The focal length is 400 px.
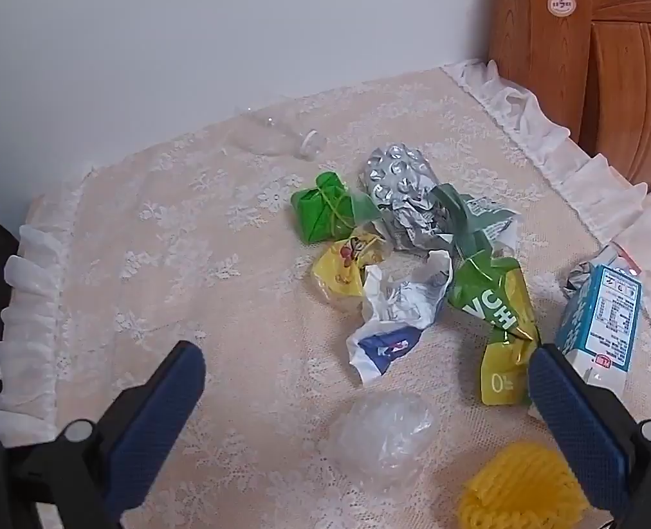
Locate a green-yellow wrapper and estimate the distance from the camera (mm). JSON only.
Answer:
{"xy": [498, 319], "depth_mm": 245}

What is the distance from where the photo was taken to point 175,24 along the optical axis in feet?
1.278

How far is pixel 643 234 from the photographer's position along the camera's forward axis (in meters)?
0.294

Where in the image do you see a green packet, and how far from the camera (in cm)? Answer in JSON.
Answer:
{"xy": [322, 207], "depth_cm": 34.7}

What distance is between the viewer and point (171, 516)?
0.233 metres

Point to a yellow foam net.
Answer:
[520, 499]

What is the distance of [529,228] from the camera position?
342 mm

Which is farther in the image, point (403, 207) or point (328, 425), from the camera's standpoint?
point (403, 207)

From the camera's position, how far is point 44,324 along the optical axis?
0.342m

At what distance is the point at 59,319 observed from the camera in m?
0.348

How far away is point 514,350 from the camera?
0.798 feet

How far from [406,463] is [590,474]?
7.15 inches

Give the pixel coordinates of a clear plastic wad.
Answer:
[382,431]

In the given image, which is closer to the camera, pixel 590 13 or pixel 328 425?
pixel 328 425

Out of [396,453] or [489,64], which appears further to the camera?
[489,64]

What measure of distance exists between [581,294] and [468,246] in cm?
9.5

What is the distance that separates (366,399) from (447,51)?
522mm

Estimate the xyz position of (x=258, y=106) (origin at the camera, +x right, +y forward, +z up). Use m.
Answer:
(-0.097, 0.514, 0.217)

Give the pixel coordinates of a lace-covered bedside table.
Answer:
[218,222]

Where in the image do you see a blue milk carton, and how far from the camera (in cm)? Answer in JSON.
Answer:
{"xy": [601, 319], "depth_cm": 20.8}

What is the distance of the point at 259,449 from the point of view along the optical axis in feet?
0.854

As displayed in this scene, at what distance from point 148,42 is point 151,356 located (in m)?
0.360

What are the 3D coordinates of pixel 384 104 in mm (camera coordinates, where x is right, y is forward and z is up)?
(75, 491, 212)
